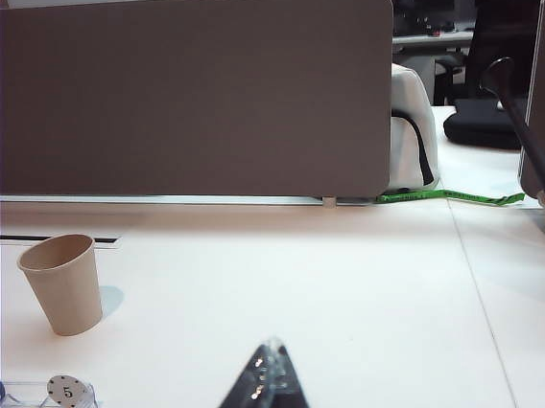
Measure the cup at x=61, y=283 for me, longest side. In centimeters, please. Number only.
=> 11.1
